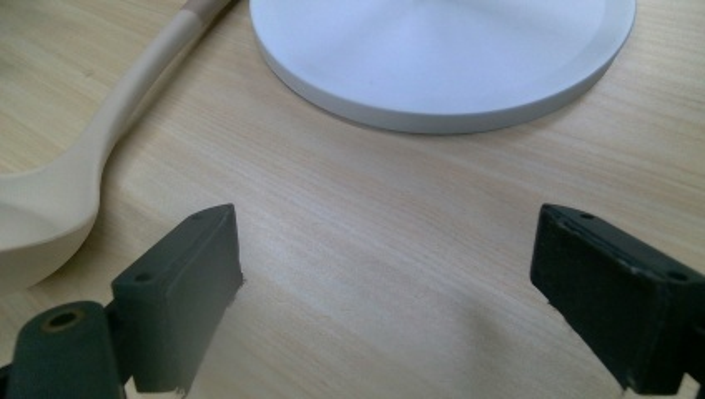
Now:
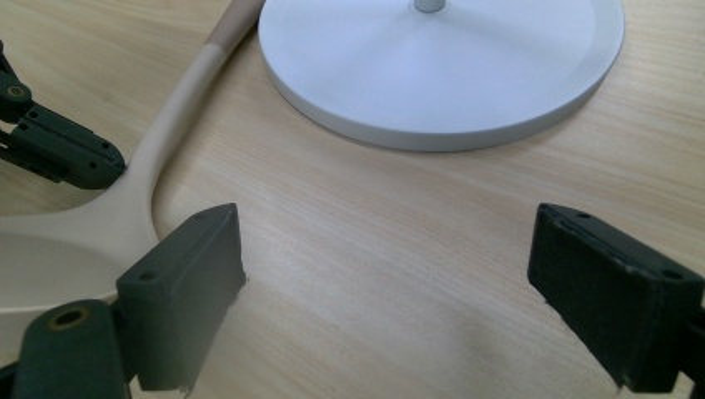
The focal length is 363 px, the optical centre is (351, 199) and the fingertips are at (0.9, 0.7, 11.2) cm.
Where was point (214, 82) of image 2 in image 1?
[190, 53]
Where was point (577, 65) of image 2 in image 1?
[584, 47]
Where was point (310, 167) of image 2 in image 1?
[301, 148]
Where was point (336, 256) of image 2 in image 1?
[329, 243]
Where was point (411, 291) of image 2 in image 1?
[408, 281]
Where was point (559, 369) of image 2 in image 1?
[563, 365]
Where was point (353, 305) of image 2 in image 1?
[346, 294]
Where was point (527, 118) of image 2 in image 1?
[531, 101]
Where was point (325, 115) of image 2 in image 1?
[317, 93]
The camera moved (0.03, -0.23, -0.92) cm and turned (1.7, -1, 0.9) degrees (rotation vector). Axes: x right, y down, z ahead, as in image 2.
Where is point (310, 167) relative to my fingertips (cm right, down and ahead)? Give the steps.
Same point in image 1: (301, 148)
Lens distortion: small
With the camera's turn undone = (301, 148) rotated by (-1.7, 1, -0.9) degrees = (307, 160)
Parallax in y = 160 - 167 = -7 px, too small to triangulate
Depth by eye ≈ 17.7 cm
Right of the camera = (x - centre x) * depth / focal length = (310 - 351) * 17.7 / 363 = -2.0 cm
Down from the camera = (y - centre y) * depth / focal length = (167 - 199) * 17.7 / 363 = -1.6 cm
Offset = (right, down, depth) - fingertips = (-2.0, -1.6, 17.7) - (0.9, 0.7, 11.2) = (-2.9, -2.3, 6.5) cm
If I closed now, would that point be between the fingertips? no
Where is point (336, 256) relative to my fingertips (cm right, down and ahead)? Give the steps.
Same point in image 1: (329, 243)
Lens distortion: small
With the camera's turn undone = (329, 243) rotated by (-1.7, 1, -0.9) degrees = (336, 254)
Parallax in y = 254 - 256 = -2 px, too small to triangulate
Depth by eye ≈ 15.2 cm
Right of the camera = (x - centre x) * depth / focal length = (336 - 351) * 15.2 / 363 = -0.6 cm
Down from the camera = (y - centre y) * depth / focal length = (256 - 199) * 15.2 / 363 = 2.4 cm
Offset = (right, down, depth) - fingertips = (-0.6, 2.4, 15.2) - (0.9, 0.7, 11.2) = (-1.5, 1.7, 4.0) cm
If I closed now, would that point be between the fingertips? no
